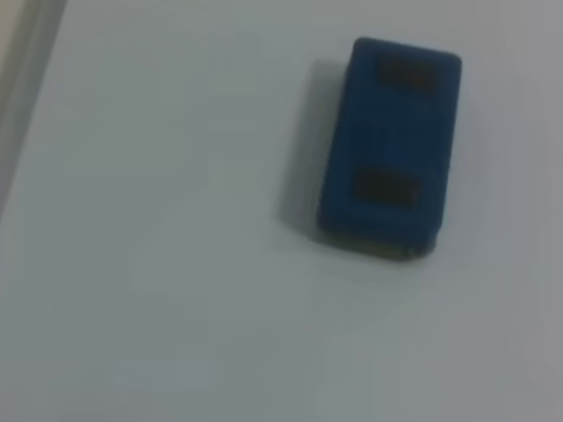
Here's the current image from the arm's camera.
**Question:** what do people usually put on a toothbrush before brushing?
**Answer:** toothpaste

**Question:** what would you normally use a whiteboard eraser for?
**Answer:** it's used to wipe dry marker off a whiteboard.

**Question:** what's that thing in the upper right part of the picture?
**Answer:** looks like a blue board eraser

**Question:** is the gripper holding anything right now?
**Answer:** no, nothing that can be seen

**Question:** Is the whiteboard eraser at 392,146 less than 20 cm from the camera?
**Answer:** No

